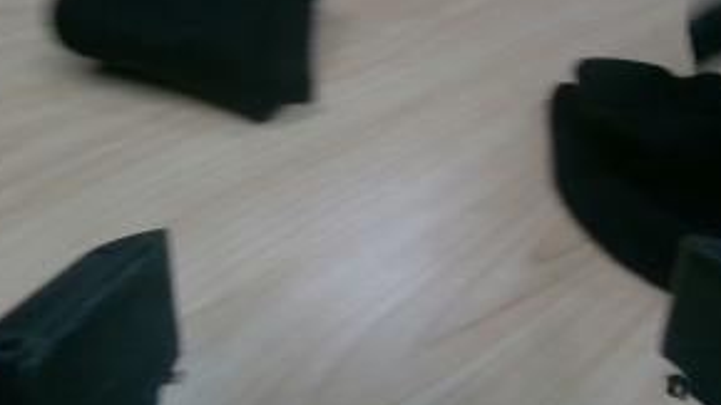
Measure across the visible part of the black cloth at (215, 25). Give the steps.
True span ≈ 9.0 cm
Edges: (55, 7), (309, 36)
Apparent span = sqrt((309 - 55)^2 + (36 - 7)^2) = 256 px
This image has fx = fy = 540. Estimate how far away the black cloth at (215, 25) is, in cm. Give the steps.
Depth = focal length * true span / apparent span = 540 * 9.0 / 256 = 19.0 cm
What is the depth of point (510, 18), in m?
0.27
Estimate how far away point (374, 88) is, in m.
0.22
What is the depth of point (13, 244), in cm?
15.3
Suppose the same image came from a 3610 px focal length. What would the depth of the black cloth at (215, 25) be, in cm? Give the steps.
Depth = focal length * true span / apparent span = 3610 * 9.0 / 256 = 126.9 cm
